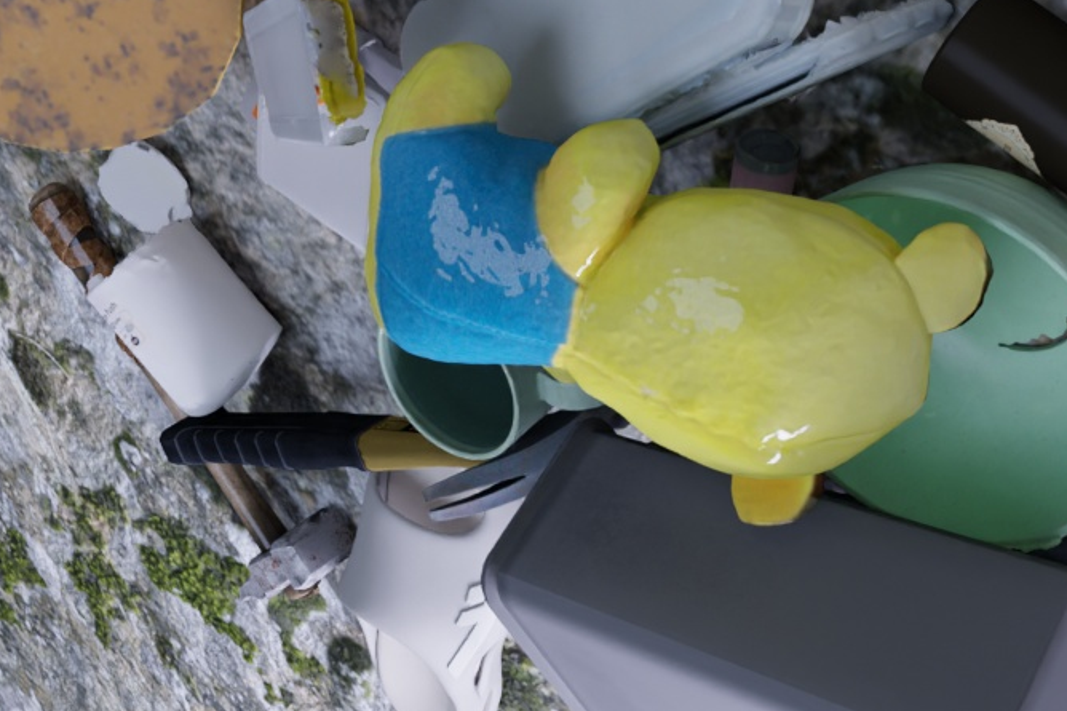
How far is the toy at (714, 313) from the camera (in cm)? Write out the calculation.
Opposite edges: (371, 187), (928, 396)
True span across the line of sight ≈ 20.9 cm
Apparent span = √((928 − 371)² + (396 − 187)²) = 595 px
Focal length ≈ 1470 px
Depth = focal length × true span ÷ apparent span = 1470 × 20.9 ÷ 595 = 51.6 cm
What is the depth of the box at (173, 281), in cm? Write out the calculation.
Opposite edges: (98, 171), (241, 390)
True span across the line of sight ≈ 15.6 cm
Apparent span = √((241 − 98)² + (390 − 171)²) = 262 px
Depth = focal length × true span ÷ apparent span = 1470 × 15.6 ÷ 262 = 87.5 cm
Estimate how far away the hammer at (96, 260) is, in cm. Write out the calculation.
Opposite edges: (71, 185), (301, 592)
True span across the line of sight ≈ 30.9 cm
Apparent span = √((301 − 71)² + (592 − 185)²) = 467 px
Depth = focal length × true span ÷ apparent span = 1470 × 30.9 ÷ 467 = 97.3 cm
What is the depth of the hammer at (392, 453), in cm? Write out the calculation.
Opposite edges: (166, 430), (627, 427)
True span across the line of sight ≈ 24.7 cm
Apparent span = √((627 − 166)² + (430 − 427)²) = 461 px
Depth = focal length × true span ÷ apparent span = 1470 × 24.7 ÷ 461 = 78.8 cm
